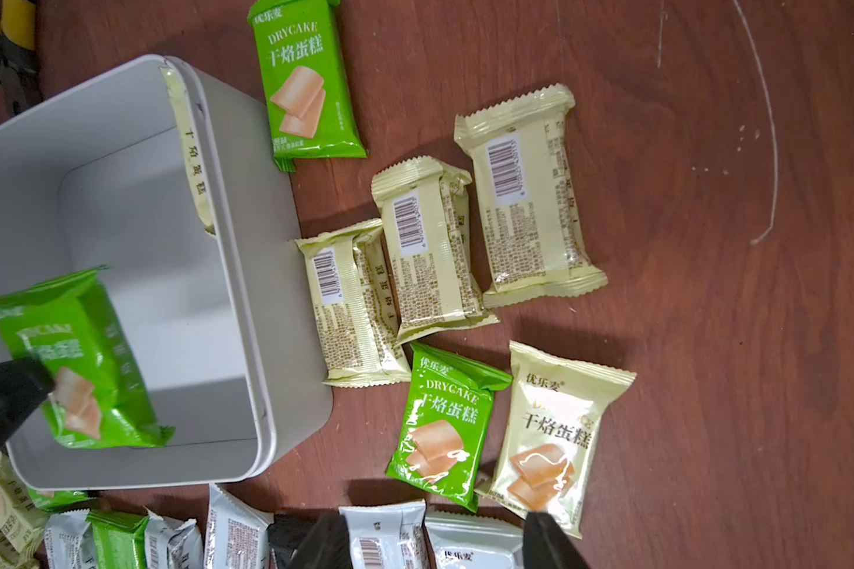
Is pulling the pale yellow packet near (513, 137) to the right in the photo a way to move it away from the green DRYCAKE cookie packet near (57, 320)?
yes
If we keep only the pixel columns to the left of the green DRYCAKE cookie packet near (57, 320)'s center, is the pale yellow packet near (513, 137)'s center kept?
no
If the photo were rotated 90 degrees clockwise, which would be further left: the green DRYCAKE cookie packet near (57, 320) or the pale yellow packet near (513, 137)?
the green DRYCAKE cookie packet
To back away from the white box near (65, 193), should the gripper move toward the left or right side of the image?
right
